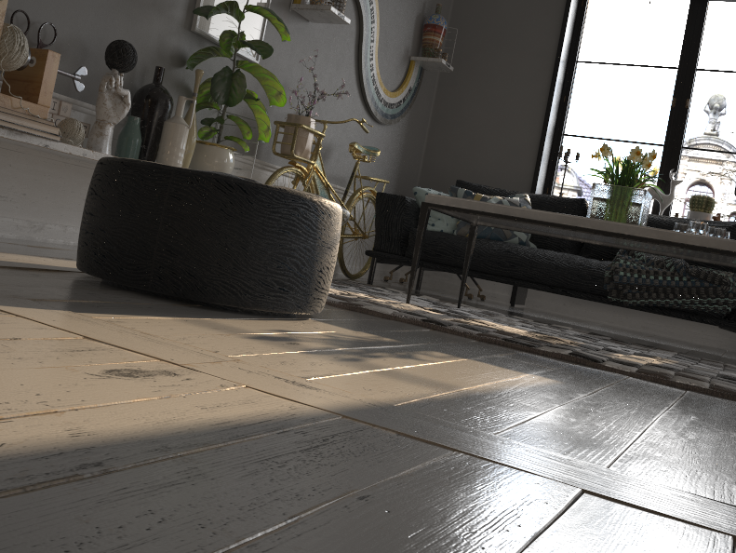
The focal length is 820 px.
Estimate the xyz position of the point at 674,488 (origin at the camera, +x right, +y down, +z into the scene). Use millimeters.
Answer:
(390, 268, 1093)

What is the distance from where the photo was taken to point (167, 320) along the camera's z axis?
5.59 feet

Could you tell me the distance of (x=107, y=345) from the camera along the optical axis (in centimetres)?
128

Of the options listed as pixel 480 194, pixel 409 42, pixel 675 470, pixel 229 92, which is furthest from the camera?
pixel 409 42

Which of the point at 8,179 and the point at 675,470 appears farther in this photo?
the point at 8,179

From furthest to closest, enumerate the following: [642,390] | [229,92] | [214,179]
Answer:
[229,92] → [642,390] → [214,179]

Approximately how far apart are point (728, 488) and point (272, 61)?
3829 mm

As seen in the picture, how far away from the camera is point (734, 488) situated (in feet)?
3.83

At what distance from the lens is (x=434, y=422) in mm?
1198

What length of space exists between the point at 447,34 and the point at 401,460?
6185 millimetres

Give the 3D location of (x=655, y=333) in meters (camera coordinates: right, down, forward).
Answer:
(2.10, 0.41, 6.19)

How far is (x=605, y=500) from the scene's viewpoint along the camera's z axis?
0.96 metres

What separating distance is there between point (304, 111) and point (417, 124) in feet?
5.80

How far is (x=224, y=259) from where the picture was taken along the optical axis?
2.03 metres

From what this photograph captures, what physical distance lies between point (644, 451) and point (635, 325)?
5.19 meters

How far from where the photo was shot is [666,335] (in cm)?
616

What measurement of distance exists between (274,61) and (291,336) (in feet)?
9.98

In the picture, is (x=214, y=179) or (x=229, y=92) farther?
(x=229, y=92)

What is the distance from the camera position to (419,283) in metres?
5.80

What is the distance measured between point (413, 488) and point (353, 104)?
4856mm

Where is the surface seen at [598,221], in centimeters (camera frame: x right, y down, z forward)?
(90, -22, 325)

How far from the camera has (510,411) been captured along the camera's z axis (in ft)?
4.68

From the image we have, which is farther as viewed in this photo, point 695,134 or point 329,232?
point 695,134
